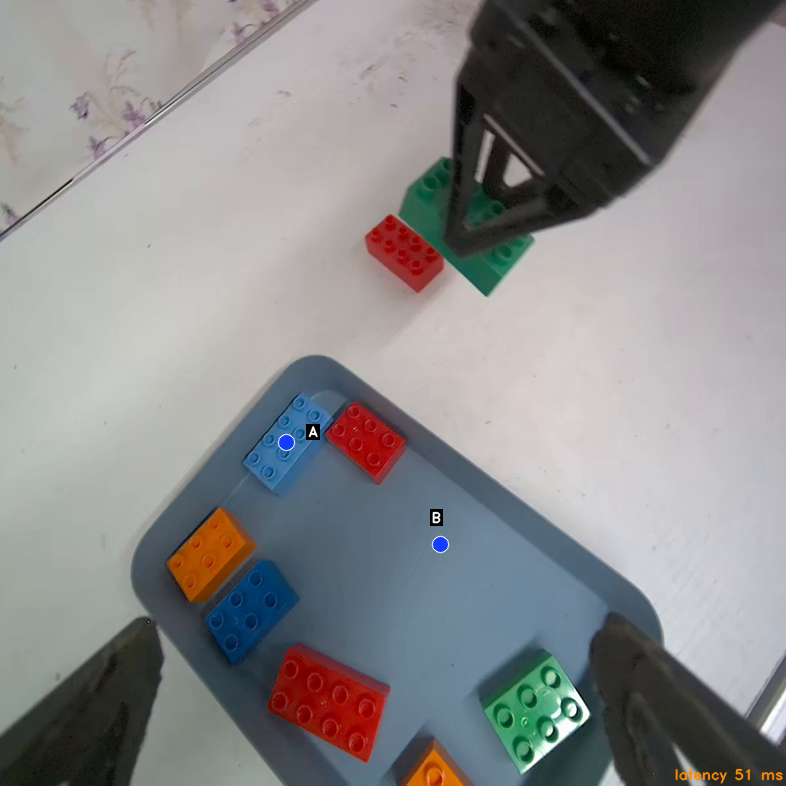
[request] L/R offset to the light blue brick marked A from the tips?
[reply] left by 6.7cm
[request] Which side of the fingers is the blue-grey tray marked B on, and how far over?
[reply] right by 4.0cm
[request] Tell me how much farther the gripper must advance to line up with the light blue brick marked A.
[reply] around 20.4cm
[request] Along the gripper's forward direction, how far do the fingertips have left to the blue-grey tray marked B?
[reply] around 15.7cm
